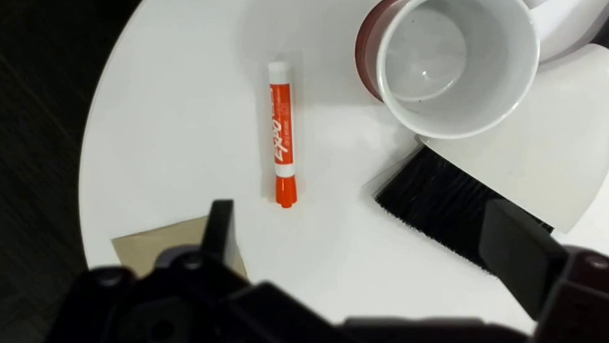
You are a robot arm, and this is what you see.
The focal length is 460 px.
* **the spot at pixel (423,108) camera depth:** 360 mm
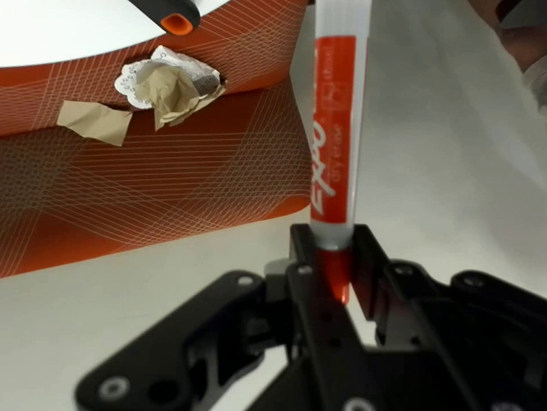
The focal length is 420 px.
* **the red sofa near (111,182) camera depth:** 1081 mm
